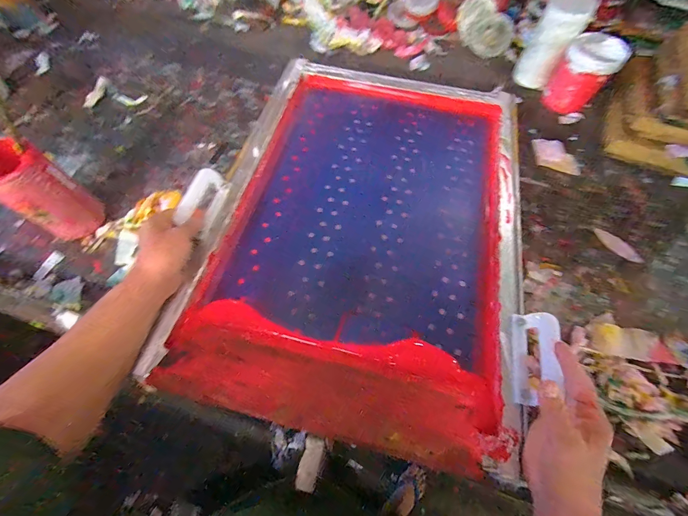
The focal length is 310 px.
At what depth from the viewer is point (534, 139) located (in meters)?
0.720

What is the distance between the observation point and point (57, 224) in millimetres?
540

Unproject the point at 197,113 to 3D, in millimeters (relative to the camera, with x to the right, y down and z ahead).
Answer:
(-364, -361, 759)

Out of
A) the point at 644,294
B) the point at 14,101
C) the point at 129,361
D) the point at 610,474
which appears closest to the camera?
the point at 129,361

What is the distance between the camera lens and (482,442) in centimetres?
38.3

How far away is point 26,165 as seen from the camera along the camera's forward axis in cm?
46.4

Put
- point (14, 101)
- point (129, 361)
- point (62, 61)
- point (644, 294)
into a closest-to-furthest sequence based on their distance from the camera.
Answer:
1. point (129, 361)
2. point (644, 294)
3. point (14, 101)
4. point (62, 61)

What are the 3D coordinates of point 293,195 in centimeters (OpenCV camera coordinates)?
(-9.6, -11.8, 57.9)

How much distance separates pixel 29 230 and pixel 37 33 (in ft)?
2.573

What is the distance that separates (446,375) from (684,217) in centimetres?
67.0

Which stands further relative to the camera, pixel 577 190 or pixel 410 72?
pixel 410 72

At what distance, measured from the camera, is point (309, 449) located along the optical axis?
0.365 m

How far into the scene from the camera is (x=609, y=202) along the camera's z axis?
649 millimetres

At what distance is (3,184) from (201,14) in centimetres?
78.4

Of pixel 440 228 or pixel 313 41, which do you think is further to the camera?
pixel 313 41

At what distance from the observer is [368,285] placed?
50.1 cm

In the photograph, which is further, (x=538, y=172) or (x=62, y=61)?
(x=62, y=61)

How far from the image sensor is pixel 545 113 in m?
0.770

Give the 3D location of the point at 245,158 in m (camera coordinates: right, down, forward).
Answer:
(-0.190, -0.191, 0.587)

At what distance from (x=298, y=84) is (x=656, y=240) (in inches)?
33.02

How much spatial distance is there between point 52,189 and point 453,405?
0.706 m

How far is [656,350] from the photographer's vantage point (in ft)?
1.707

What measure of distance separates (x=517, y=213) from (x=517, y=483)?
0.414 m
